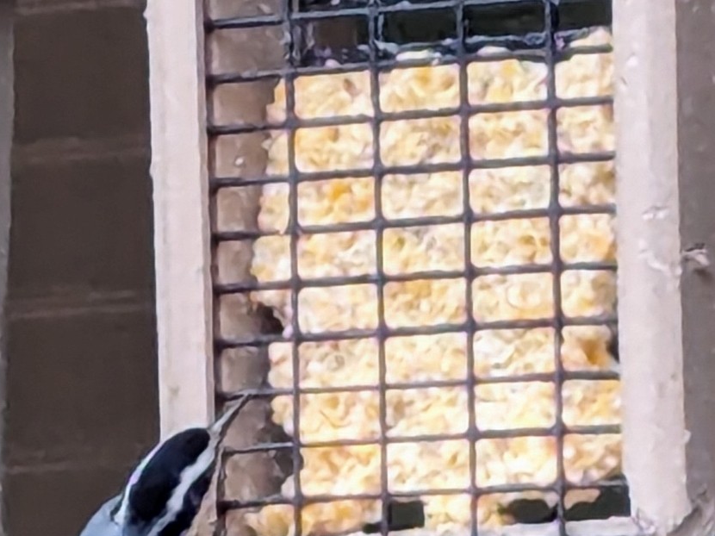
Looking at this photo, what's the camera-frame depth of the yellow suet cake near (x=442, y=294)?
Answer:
688 millimeters
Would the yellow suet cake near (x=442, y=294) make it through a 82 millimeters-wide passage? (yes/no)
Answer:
no
